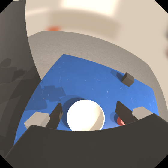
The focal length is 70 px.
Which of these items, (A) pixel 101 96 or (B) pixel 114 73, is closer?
(A) pixel 101 96

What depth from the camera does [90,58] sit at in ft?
6.017

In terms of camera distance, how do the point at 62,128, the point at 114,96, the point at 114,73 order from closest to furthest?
1. the point at 62,128
2. the point at 114,96
3. the point at 114,73

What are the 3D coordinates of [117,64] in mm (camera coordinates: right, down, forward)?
(1074, -617, 1970)

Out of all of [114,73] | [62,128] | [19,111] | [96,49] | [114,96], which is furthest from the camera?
[96,49]

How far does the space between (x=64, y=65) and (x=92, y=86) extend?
0.158 metres

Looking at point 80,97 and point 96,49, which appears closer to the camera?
point 80,97

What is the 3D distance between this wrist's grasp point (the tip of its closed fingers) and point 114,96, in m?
0.194

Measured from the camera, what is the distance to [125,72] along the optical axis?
1836mm

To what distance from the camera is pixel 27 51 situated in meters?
0.348

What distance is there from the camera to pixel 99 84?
0.272m

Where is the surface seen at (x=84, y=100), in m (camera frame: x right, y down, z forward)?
(0.001, 0.047, 0.193)

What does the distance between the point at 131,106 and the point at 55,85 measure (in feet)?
1.062

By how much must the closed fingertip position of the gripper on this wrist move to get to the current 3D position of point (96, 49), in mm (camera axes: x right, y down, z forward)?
(455, -1304, 2197)

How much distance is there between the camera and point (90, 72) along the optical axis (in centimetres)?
30.2

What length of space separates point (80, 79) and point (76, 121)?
0.501ft

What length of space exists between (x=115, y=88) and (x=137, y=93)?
15.8 cm

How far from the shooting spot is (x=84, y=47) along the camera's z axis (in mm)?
2226

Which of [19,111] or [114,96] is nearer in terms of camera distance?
[114,96]

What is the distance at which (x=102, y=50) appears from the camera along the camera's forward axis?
7.818 feet

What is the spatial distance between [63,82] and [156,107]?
613 millimetres

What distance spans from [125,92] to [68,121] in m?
0.265

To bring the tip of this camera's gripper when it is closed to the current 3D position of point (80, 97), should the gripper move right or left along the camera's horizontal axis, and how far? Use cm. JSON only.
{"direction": "left", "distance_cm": 2.0}

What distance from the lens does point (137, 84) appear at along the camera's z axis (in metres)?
0.331

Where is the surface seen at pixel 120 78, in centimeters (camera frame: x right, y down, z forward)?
(18.9, -2.7, 32.1)

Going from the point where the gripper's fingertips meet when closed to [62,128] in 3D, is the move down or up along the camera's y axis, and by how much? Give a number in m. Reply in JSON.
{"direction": "down", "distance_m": 0.087}

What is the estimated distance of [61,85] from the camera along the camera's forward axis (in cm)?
23.6
